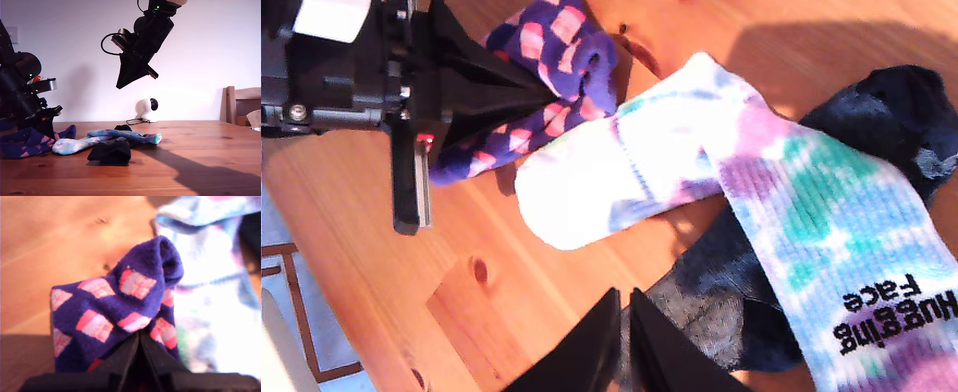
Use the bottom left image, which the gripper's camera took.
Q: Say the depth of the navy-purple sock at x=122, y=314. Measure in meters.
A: approx. 0.107 meters
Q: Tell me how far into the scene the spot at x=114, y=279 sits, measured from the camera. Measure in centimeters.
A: approx. 12.0 centimeters
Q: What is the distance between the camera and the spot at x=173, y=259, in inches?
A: approx. 4.5 inches
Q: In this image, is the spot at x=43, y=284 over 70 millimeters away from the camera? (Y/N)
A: Y
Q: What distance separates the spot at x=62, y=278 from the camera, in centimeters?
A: approx. 14.2 centimeters
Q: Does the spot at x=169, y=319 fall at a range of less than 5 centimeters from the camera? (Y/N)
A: N
